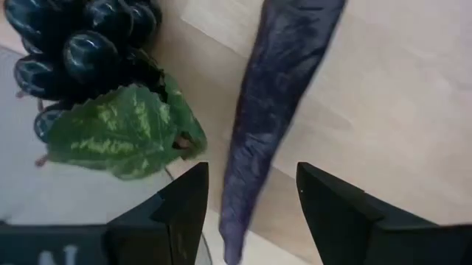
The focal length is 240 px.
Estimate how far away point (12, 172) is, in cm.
16.3
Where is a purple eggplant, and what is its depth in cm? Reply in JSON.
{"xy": [299, 21], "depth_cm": 12.0}
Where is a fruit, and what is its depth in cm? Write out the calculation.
Location: (91, 52)
Opposite edges: (87, 31), (94, 81)
Size in pixels = √((94 - 87)² + (81 - 31)²) = 50 px
True size ≈ 1.6 cm
Distance from the camera = focal length · true size / size in pixels = 240 · 1.6 / 50 = 7.7 cm
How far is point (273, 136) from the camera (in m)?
0.135
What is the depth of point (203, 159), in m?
0.149
